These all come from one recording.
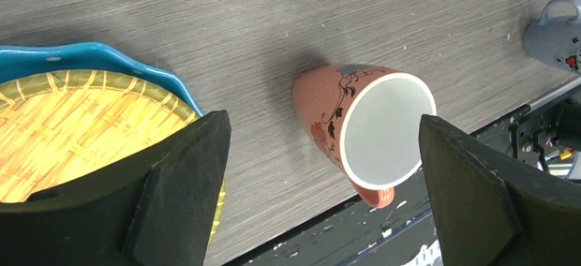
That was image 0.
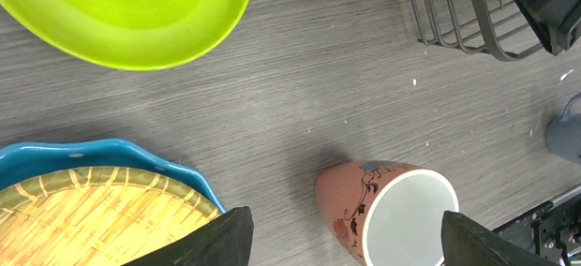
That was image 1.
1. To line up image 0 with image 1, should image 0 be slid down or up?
down
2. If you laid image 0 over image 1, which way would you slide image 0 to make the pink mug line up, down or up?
down
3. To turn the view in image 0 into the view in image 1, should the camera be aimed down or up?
up
